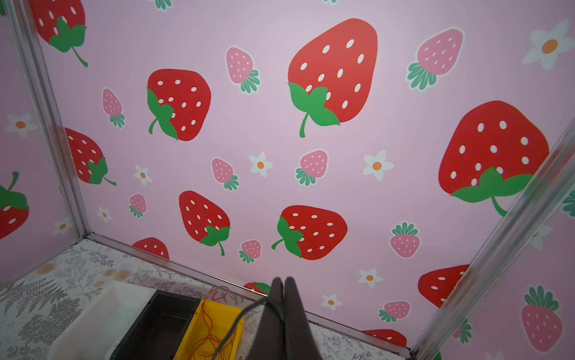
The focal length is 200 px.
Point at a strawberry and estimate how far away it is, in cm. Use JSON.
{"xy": [332, 66], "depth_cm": 39.8}
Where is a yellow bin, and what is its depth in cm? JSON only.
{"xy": [222, 314], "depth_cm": 52.7}
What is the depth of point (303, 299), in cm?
64.0
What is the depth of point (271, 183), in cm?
52.7
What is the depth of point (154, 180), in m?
0.620
